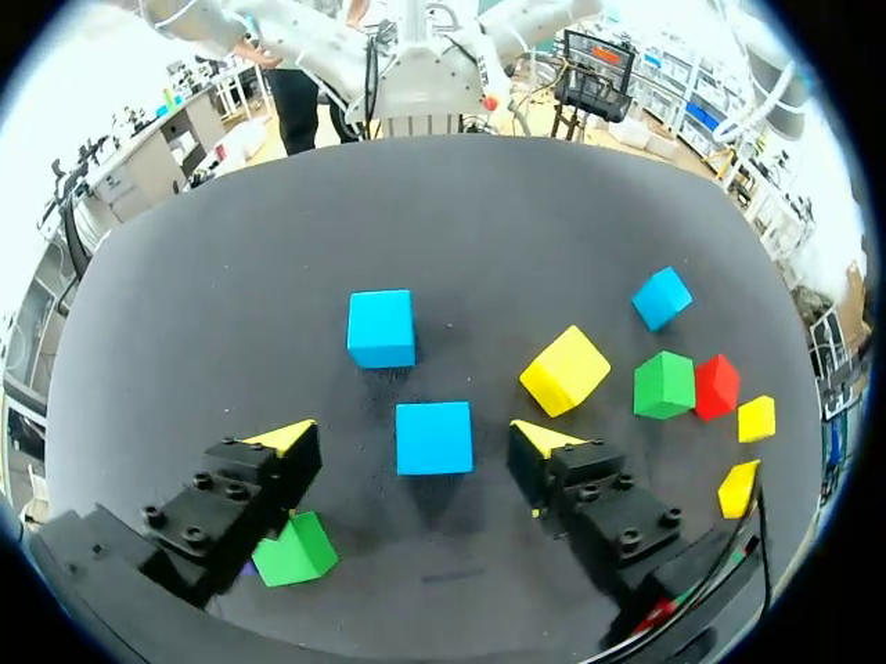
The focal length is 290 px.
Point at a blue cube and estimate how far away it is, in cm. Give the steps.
Location: (432, 437)
Edge pixels: (394, 440), (472, 436)
Apparent span = sqrt((472 - 394)**2 + (440 - 436)**2) = 78 px
Actual span ~ 3.2 cm
Depth = focal length * actual span / apparent span = 290 * 3.2 / 78 = 11.9 cm
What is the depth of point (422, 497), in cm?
12.4
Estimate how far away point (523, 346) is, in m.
0.160
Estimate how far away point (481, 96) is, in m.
0.419
